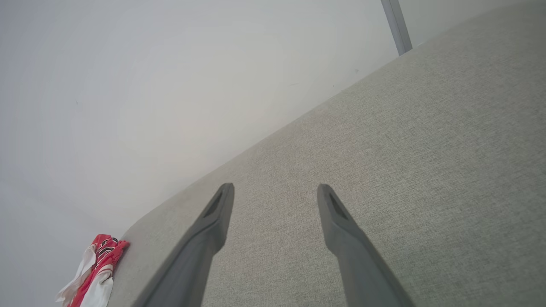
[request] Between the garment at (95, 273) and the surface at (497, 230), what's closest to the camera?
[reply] surface at (497, 230)
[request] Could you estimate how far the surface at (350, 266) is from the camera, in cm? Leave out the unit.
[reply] 6.9
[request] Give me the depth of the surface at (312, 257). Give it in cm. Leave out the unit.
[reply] 19.2
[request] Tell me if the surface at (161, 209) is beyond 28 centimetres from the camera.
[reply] yes
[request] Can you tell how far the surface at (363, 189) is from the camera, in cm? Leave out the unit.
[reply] 20.6
